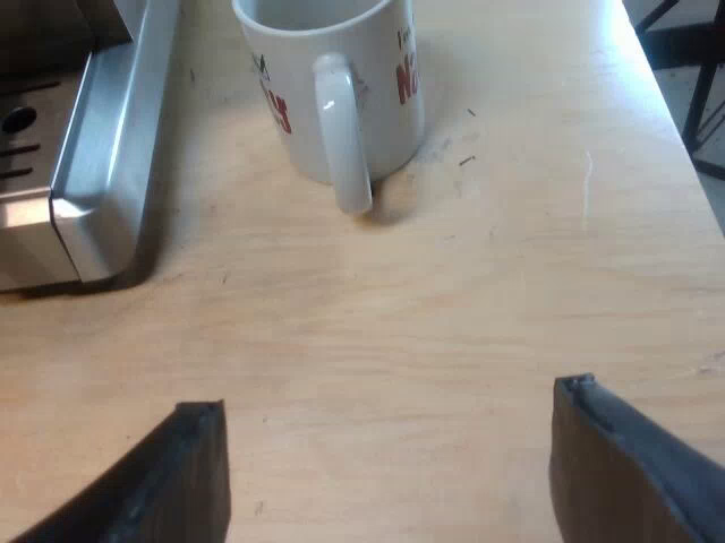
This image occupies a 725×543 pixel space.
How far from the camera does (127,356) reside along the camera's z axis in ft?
1.075

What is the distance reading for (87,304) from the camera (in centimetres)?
35.0

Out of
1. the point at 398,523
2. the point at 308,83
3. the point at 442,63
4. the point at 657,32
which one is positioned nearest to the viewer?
the point at 398,523

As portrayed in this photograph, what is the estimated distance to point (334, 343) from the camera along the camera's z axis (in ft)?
1.031

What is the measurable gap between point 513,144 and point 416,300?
10.9 cm

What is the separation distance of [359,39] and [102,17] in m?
0.160

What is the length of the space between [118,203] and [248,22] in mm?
105

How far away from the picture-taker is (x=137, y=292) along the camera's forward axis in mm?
349

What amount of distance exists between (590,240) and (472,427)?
0.357 ft

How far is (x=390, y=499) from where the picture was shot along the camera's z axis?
270mm

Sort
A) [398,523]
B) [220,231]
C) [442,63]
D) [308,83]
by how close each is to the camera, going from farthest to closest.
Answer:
[442,63]
[220,231]
[308,83]
[398,523]

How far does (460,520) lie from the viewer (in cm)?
26.1

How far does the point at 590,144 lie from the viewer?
0.360m

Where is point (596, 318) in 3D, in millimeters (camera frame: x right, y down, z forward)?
(97, 15, 301)

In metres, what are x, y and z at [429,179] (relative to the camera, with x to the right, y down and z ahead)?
(0.030, -0.055, 0.363)

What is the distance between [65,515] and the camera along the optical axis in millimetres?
78

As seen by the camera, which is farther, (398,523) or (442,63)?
(442,63)

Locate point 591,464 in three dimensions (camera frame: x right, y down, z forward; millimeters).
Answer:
(31, 26, 100)

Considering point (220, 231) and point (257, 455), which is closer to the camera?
point (257, 455)

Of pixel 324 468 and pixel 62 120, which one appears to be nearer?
pixel 324 468

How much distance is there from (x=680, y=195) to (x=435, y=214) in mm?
116

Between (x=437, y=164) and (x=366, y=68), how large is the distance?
0.074m

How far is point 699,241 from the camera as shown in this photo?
31.6cm
